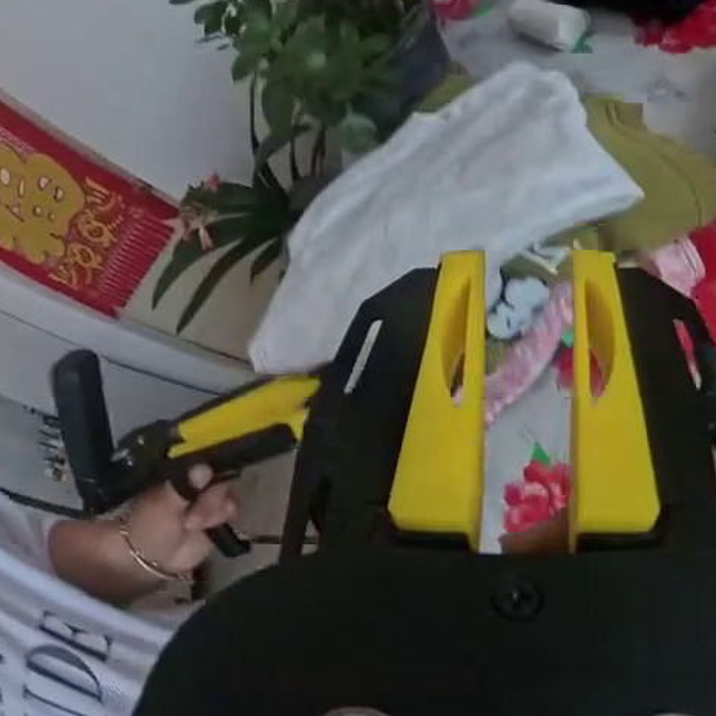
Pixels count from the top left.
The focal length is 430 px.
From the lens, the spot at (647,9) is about 30.9 cm away.
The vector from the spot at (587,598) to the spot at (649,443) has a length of 3.1 cm.
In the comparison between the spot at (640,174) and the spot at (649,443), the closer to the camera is the spot at (649,443).
